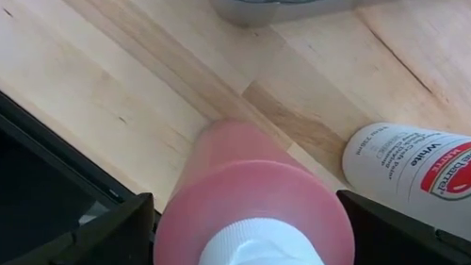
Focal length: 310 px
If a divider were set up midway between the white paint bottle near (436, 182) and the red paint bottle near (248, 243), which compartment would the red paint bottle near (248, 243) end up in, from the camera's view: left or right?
left
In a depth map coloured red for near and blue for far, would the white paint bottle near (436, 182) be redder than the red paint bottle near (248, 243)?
no
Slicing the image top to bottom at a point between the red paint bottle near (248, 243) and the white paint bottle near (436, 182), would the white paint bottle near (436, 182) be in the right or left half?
right
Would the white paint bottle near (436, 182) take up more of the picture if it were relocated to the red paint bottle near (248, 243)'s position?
yes
